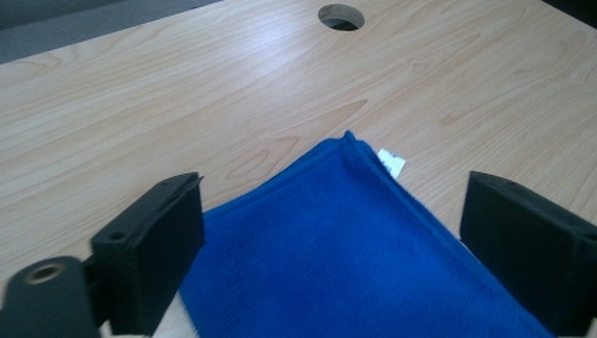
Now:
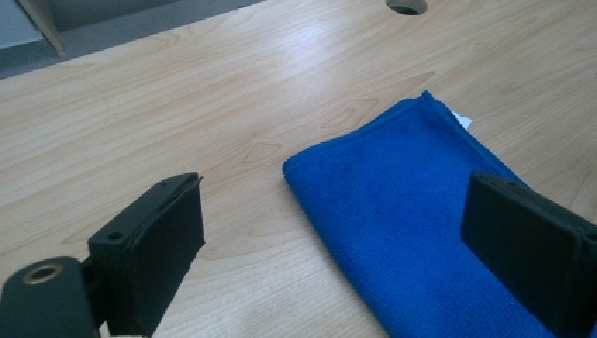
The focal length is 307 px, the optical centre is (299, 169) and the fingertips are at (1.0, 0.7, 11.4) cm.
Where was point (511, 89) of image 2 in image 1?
[451, 119]
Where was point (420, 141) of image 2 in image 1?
[341, 194]
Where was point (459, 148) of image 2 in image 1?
[387, 201]
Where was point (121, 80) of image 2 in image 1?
out of view
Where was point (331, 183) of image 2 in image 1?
[218, 267]
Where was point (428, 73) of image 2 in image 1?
[360, 102]
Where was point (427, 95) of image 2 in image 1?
[349, 136]
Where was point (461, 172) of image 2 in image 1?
[388, 233]
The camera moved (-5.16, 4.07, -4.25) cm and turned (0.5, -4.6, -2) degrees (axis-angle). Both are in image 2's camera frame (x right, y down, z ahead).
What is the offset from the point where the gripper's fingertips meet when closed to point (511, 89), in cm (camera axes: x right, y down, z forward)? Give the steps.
In image 1: (451, 119)
Lens distortion: small
Without the rotation = (451, 119) rotated by (-0.5, 4.6, 2) degrees = (485, 126)
Disparity in y = 126 - 89 = 37 px
Pixels from centre = 126 - 169 = -43 px
Depth = (focal length · move down - pixels from centre · move ahead) / disparity = (307 · 4.07 - (-43) · (-4.25)) / 37 = (1249.49 - 182.75) / 37 = 1066.74 / 37 = 28.8 cm
Right of the camera ≈ 20.2 cm
Down from the camera ≈ -7.6 cm
From the fingertips = (right, down, depth) - fingertips = (20.2, -7.6, 28.8) - (1.0, 0.7, 11.4) = (19.2, -8.3, 17.4) cm
Between the fingers? no
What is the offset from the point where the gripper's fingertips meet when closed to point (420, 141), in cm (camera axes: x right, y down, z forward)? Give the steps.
In image 1: (341, 194)
Lens distortion: small
Without the rotation = (341, 194) rotated by (-0.5, 4.6, 2) degrees = (366, 199)
Disparity in y = 199 - 141 = 58 px
Pixels from centre = 199 - 169 = 30 px
Depth = (focal length · move down - pixels from centre · move ahead) / disparity = (307 · 4.07 - 30 · (-4.25)) / 58 = (1249.49 - (-127.5)) / 58 = 1376.99 / 58 = 23.7 cm
Right of the camera = (x - centre x) · depth / focal length = (420 - 299) · 23.7 / 307 = 9.3 cm
Down from the camera = (y - centre y) · depth / focal length = (141 - 169) · 23.7 / 307 = -2.2 cm
From the fingertips = (right, down, depth) - fingertips = (9.3, -2.2, 23.7) - (1.0, 0.7, 11.4) = (8.3, -2.9, 12.3) cm
Between the fingers? no
